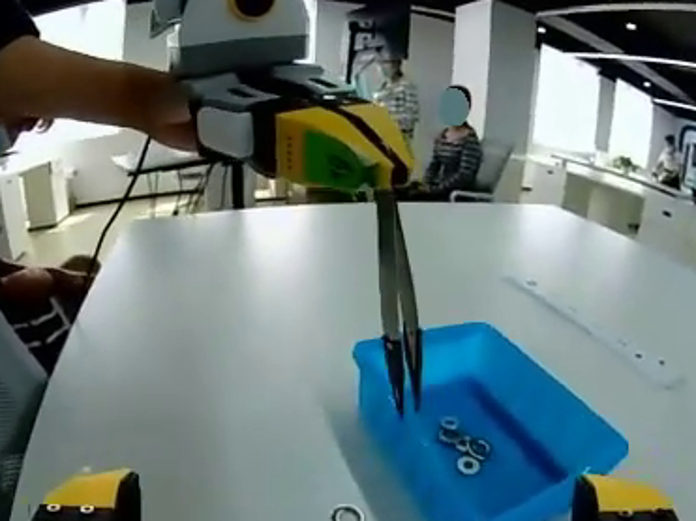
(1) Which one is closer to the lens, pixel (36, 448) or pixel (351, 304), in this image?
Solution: pixel (36, 448)
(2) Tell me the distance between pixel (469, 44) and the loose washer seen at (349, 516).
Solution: 4.78 m
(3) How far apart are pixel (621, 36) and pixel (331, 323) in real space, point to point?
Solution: 5.53 m
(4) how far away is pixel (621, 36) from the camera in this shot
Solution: 3.53 m
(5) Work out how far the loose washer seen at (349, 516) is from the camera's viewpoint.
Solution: 0.19 m
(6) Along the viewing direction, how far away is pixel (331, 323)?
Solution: 0.40 m
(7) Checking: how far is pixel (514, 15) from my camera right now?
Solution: 3.58 m
